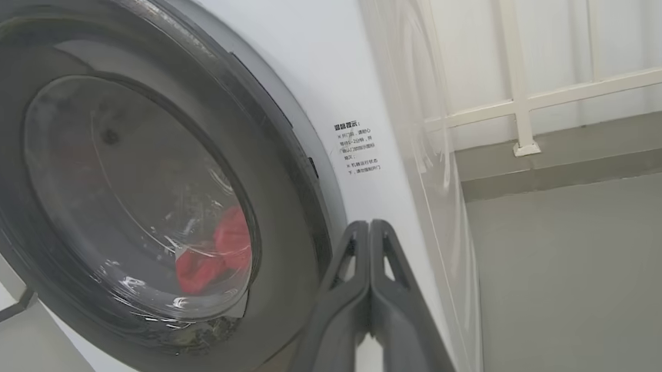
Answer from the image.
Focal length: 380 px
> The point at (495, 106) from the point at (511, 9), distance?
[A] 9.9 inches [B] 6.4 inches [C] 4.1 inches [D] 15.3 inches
A
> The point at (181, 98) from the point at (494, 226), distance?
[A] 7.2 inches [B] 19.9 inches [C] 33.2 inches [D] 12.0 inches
C
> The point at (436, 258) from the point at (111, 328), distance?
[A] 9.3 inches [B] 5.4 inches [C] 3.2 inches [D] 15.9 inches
D
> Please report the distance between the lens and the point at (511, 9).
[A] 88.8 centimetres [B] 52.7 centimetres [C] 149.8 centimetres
A
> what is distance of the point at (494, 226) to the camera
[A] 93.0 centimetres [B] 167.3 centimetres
A
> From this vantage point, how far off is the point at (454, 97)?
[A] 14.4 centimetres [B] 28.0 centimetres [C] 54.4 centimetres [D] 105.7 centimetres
D
